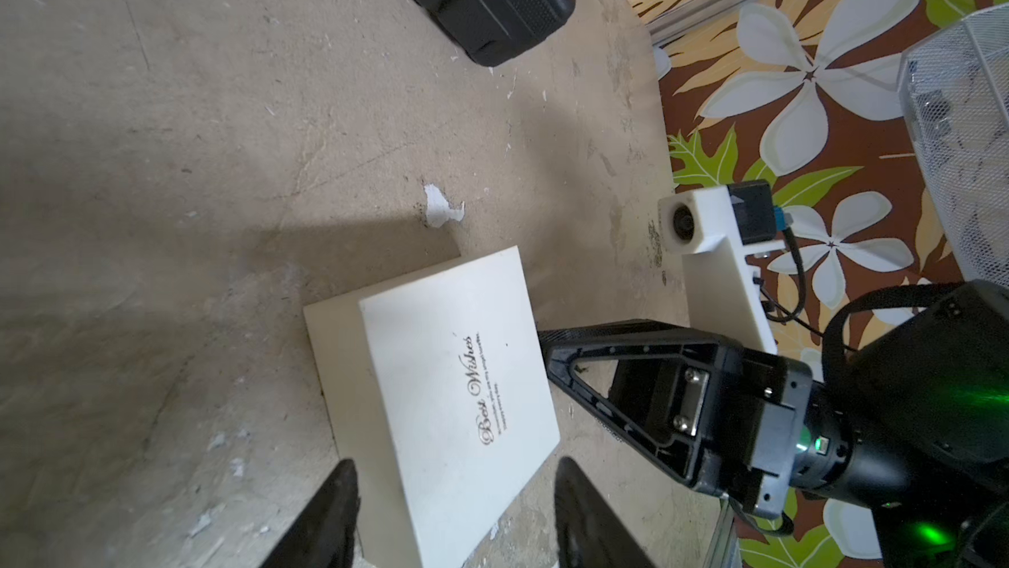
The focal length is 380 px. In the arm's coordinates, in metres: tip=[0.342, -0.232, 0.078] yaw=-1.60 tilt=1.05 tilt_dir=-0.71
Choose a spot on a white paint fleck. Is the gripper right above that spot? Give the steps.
White paint fleck: at (440, 212)
Where the gripper would land: (388, 464)
Error right in the image ~ 0.050 m
Error up in the image ~ 0.101 m
Image right, in the arm's axes = (cos(yaw), sin(yaw)) = (cos(-1.60), sin(-1.60)) = (-0.029, -1.000)
Image up, in the arm's axes = (-sin(yaw), cos(yaw)) = (1.000, -0.029)
Move = error right * image right + error up * image up = 0.050 * (-0.029, -1.000) + 0.101 * (1.000, -0.029) = (0.100, -0.053) m
Goal = tip + move = (0.342, -0.232) + (0.100, -0.053) = (0.442, -0.285) m
Distance to move = sqrt(0.100**2 + (-0.053)**2) = 0.113 m
Lined up (within 0.02 m)? 0.113 >= 0.02, so no
